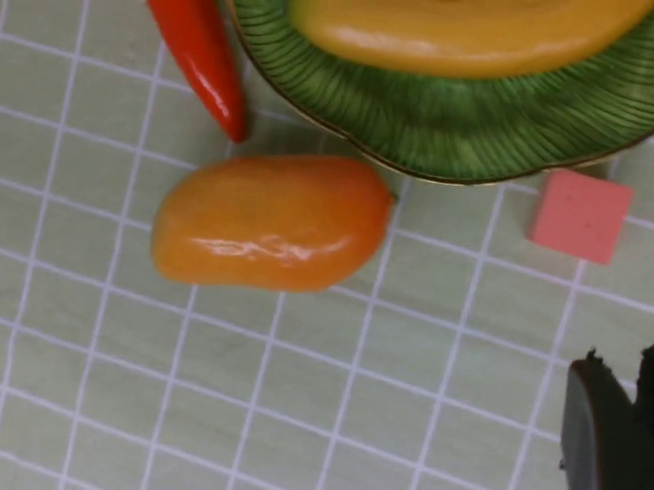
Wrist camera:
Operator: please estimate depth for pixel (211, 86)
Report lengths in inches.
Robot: 12.3
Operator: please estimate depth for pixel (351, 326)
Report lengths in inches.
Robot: 13.0
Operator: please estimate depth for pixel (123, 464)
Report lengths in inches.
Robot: 14.3
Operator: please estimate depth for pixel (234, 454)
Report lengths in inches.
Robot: 13.7
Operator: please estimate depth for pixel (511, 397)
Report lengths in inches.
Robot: 12.3
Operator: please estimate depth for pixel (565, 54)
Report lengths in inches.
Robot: 10.5
